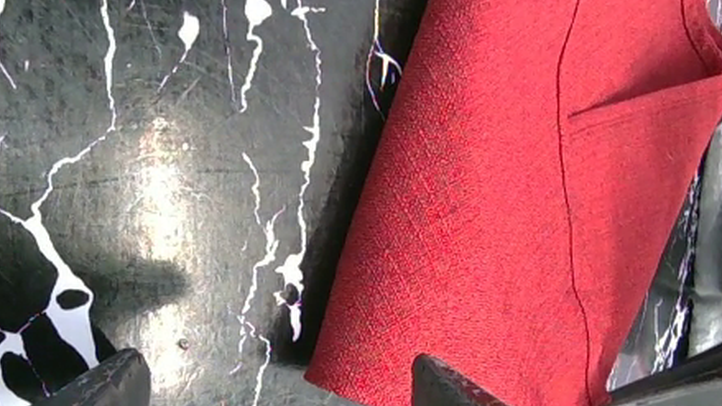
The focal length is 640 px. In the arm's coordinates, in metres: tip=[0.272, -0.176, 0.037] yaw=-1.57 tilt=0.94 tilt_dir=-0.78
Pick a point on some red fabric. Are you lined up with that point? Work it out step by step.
Red fabric: at (573, 74)
Going straight down, the gripper lands at: (208, 337)
Error right in the image ≈ 0.173 m
Error up in the image ≈ 0.076 m
Image right, in the arm's axes = (cos(yaw), sin(yaw)) = (cos(-1.57), sin(-1.57)) = (0.001, -1.000)
Image up, in the arm's axes = (-sin(yaw), cos(yaw)) = (1.000, 0.001)
Move = error right × image right + error up × image up = 0.173 × (0.001, -1.000) + 0.076 × (1.000, 0.001) = (0.076, -0.173) m
New position = tip + move = (0.272, -0.176) + (0.076, -0.173) = (0.348, -0.349) m
Distance to move = √(0.076² + (-0.173)²) = 0.189 m
Lined up (within 0.02 m)? 0.189 ≥ 0.02, so no
